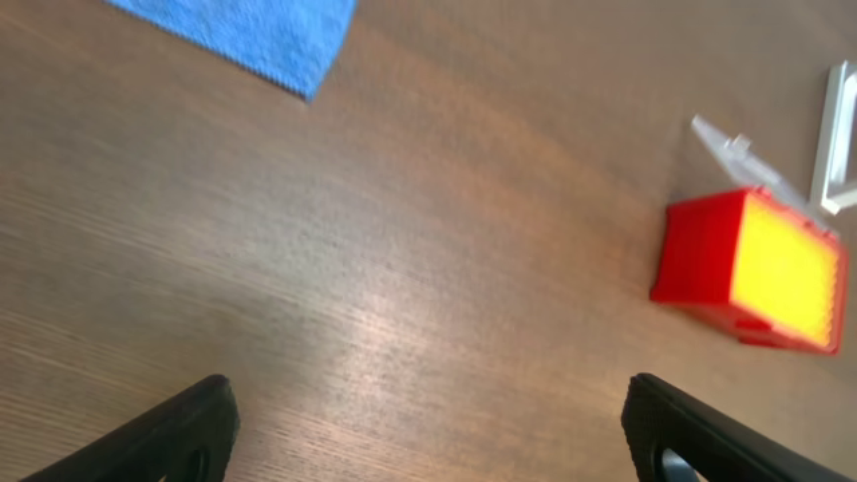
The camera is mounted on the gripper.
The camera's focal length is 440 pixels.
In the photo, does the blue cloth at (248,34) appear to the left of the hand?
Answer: Yes
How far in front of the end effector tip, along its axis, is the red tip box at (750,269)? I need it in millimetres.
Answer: The red tip box at (750,269) is 204 mm ahead.
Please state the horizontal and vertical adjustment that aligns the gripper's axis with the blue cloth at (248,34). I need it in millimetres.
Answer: The in-plane displacement from the gripper axis to the blue cloth at (248,34) amounts to 108 mm left and 71 mm up.
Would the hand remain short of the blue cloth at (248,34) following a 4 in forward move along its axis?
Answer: Yes
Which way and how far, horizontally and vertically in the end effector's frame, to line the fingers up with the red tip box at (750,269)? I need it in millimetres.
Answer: The sideways and vertical offset from the gripper's axis to the red tip box at (750,269) is 219 mm right and 77 mm down.
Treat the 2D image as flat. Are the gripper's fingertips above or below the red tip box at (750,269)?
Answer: The gripper's fingertips appear below the red tip box at (750,269) in the 2D image.
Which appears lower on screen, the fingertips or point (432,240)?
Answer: In the image, the fingertips appear lower than point (432,240).
